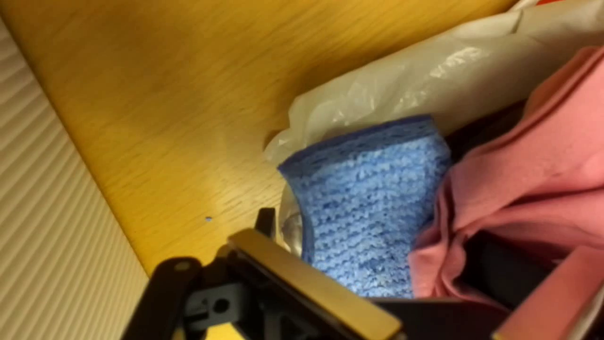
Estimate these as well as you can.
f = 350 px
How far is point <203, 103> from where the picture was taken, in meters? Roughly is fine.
Looks like 0.18 meters.

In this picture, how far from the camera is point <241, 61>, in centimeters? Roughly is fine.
Maybe 16 centimeters.

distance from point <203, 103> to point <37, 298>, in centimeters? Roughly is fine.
approx 11 centimeters

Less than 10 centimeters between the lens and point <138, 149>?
nope

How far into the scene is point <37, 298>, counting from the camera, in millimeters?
It's about 137 millimeters away.

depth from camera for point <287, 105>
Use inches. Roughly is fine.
About 7 inches.

